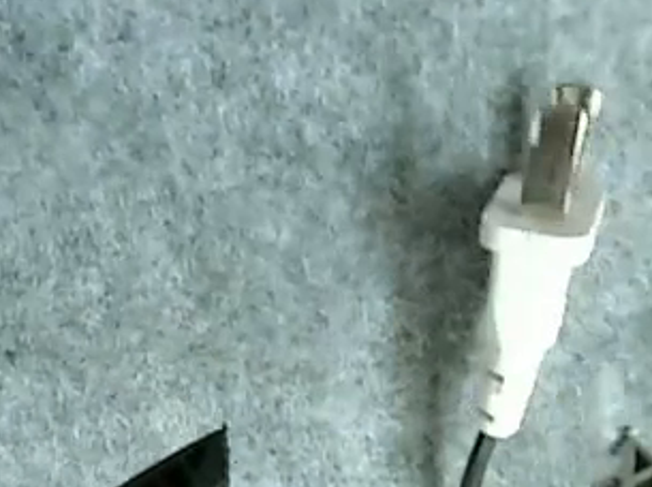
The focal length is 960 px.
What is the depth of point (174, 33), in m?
0.135
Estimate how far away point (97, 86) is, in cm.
13.9
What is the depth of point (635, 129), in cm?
14.1
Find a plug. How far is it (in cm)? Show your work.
Position in the image: (541, 221)
Edge pixels: (483, 366), (594, 90)
Size in the image = sqrt((594 - 483)^2 + (366 - 90)^2) = 297 px
Physical size: about 4.3 cm
Distance = focal length * physical size / size in the image = 960 * 4.3 / 297 = 13.9 cm
